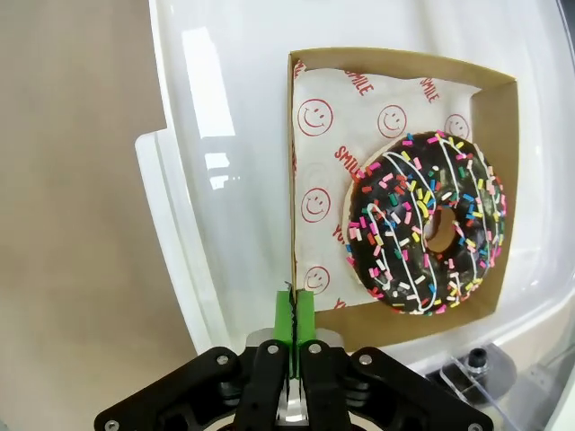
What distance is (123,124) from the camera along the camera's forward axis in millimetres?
151

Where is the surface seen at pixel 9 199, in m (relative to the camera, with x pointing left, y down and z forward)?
(0.171, -0.014, 0.147)

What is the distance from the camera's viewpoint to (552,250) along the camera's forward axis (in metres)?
0.209

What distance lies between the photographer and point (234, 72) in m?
0.147

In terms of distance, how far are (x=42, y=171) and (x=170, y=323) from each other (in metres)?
0.119

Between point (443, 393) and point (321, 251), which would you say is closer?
point (443, 393)

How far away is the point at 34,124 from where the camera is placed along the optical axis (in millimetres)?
140

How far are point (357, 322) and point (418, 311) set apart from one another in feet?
0.126

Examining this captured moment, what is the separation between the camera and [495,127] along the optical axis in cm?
15.9

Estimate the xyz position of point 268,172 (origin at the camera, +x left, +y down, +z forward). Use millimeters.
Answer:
(10, -25, 161)

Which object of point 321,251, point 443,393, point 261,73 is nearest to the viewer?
point 443,393

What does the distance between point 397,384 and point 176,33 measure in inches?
6.77

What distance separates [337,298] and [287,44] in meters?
0.142

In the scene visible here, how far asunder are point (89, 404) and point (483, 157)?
1.014 feet

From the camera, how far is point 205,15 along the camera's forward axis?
0.448 ft

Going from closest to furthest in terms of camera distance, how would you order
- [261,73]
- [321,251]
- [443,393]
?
[443,393]
[261,73]
[321,251]

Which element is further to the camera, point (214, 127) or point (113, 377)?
point (113, 377)

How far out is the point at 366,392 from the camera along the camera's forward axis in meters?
0.096

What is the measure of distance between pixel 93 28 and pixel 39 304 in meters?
0.173

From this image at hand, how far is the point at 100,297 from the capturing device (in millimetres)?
169

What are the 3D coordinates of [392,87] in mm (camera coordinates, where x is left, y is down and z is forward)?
(-56, -72, 158)

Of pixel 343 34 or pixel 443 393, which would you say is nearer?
pixel 443 393

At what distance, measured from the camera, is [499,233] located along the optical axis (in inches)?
5.99
